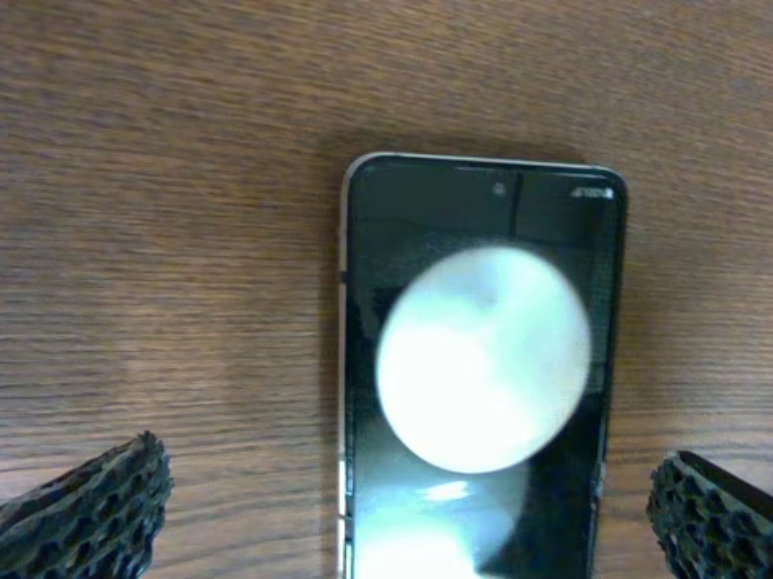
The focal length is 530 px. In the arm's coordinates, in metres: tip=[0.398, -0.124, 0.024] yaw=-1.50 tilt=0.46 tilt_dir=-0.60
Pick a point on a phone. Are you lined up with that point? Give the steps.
Phone: pixel (440, 523)
Going straight down, the gripper lands at: (380, 423)
Offset right in the image ≈ 0.016 m
Offset up in the image ≈ -0.027 m
Image right, in the arm's axes = (cos(yaw), sin(yaw)) = (cos(-1.50), sin(-1.50)) = (0.071, -0.997)
Image up, in the arm's axes = (-sin(yaw), cos(yaw)) = (0.997, 0.071)
Move = offset right · image right + offset up · image up = 0.016 · (0.071, -0.997) + (-0.027) · (0.997, 0.071) = (-0.026, -0.018) m
Target = tip + move = (0.398, -0.124) + (-0.026, -0.018) = (0.372, -0.142) m
Distance to move = √((-0.026)² + (-0.018)²) = 0.032 m
Lined up (within 0.02 m)? 0.032 ≥ 0.02, so no
